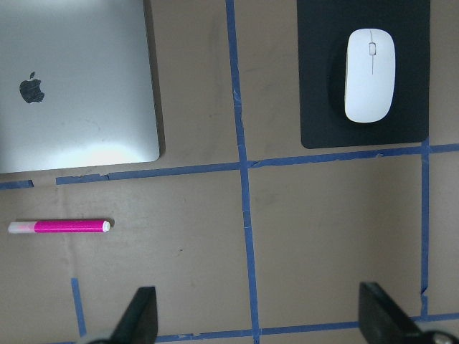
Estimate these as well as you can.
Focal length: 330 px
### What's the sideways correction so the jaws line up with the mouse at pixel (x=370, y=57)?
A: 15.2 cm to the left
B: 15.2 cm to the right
B

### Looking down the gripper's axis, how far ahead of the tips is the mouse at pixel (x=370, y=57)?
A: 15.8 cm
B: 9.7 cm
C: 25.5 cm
C

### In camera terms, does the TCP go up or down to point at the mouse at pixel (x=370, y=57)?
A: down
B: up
B

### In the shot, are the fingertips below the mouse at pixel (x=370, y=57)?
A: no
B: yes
B

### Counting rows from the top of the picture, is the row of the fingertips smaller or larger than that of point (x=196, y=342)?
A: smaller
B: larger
A

